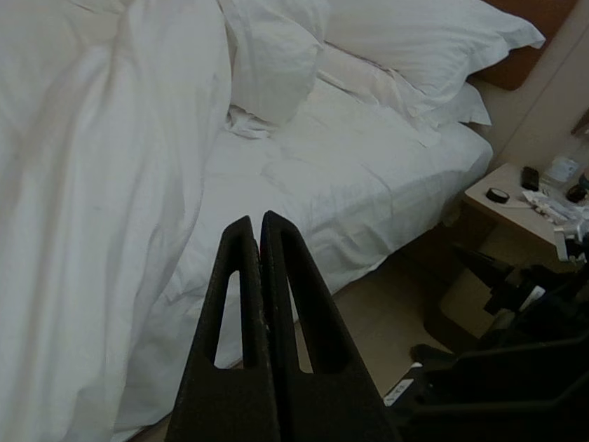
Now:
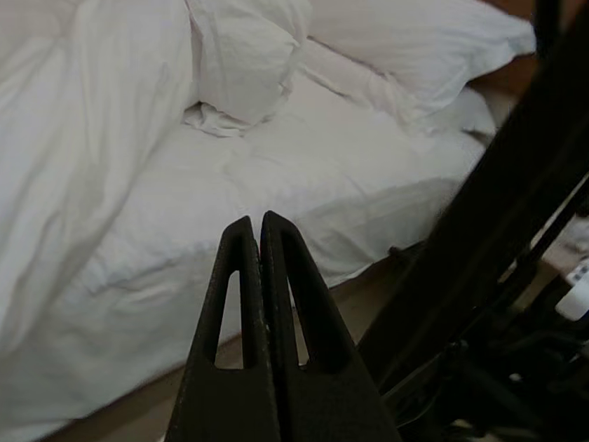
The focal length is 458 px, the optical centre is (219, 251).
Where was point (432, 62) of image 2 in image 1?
[436, 59]
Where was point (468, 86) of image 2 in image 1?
[466, 80]
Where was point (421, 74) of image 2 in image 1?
[426, 70]
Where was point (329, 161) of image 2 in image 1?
[356, 158]
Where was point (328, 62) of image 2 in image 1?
[333, 60]
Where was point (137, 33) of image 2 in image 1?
[188, 40]
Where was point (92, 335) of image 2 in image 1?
[167, 342]
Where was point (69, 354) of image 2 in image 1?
[147, 363]
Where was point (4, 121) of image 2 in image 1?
[99, 136]
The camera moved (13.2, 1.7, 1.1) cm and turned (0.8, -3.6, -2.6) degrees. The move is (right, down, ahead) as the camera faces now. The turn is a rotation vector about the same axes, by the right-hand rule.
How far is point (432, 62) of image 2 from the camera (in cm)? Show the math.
Match in image 1: (436, 59)
Lens distortion: small
With the camera's turn undone = (436, 59) rotated by (-0.8, 3.6, 2.6) degrees = (480, 71)
Shift in x = 480 - 432 = 48 px
Pixels from centre = 480 - 219 = 261 px
Depth = (focal length × move right - pixels from centre × move ahead) / shift = (458 × 13.2 - 261 × 1.1) / 48 = (6045.6 - 287.1) / 48 = 5758.5 / 48 = 120.0 cm
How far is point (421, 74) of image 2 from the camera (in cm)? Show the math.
Match in image 1: (426, 70)
Lens distortion: small
With the camera's turn undone = (426, 70) rotated by (-0.8, 3.6, 2.6) degrees = (469, 82)
Shift in x = 469 - 421 = 48 px
Pixels from centre = 469 - 219 = 250 px
Depth = (focal length × move right - pixels from centre × move ahead) / shift = (458 × 13.2 - 250 × 1.1) / 48 = (6045.6 - 275) / 48 = 5770.6 / 48 = 120.2 cm
